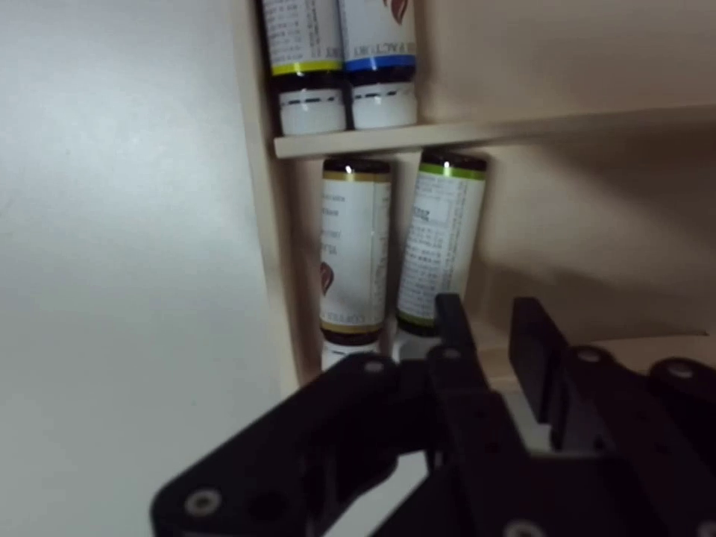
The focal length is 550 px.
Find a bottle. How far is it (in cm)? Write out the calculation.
Location: (303, 24)
Edges: (270, 68), (342, 62)
Size in the image = sqrt((342 - 270)^2 + (68 - 62)^2) = 72 px
True size ≈ 2.3 cm
Depth = focal length * true size / size in the image = 550 * 2.3 / 72 = 17.6 cm
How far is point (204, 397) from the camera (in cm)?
22.7
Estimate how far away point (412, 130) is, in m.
0.181
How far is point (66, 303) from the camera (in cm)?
21.4
